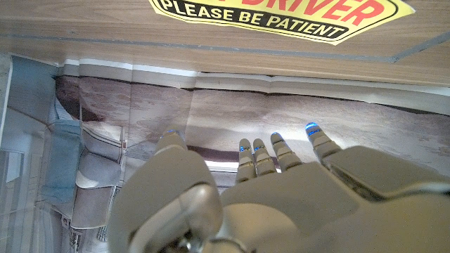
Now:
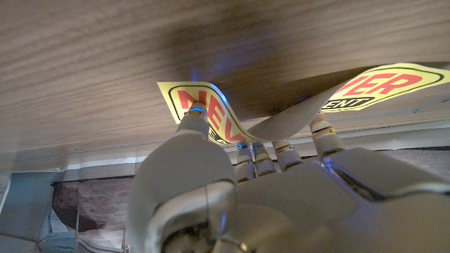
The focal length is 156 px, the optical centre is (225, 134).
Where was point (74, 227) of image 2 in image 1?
[78, 117]
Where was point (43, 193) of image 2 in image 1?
[46, 83]
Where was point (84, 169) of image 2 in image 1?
[82, 66]
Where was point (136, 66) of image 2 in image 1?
out of view
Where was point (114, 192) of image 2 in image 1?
[112, 93]
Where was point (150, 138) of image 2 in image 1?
[144, 34]
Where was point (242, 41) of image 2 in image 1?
out of view
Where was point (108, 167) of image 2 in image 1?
[106, 68]
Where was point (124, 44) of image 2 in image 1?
out of view
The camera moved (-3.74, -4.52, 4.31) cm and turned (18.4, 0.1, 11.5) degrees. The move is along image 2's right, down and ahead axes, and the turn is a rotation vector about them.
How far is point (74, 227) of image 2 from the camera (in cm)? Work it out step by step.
In image 1: (78, 117)
Lens distortion: small, but non-square pixels can throw off triangulation
Depth ~ 53.1 cm
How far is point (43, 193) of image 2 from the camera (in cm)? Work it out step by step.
In image 1: (46, 83)
Lens distortion: small, but non-square pixels can throw off triangulation
Depth ~ 62.8 cm
